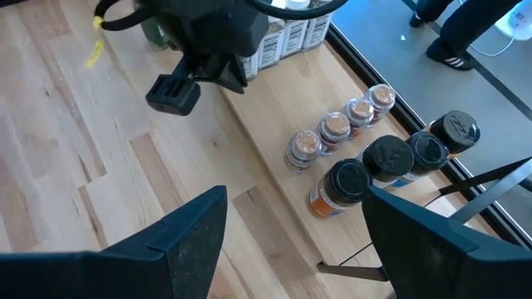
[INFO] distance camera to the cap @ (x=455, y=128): 29.0cm.
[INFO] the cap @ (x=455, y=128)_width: 4.4cm.
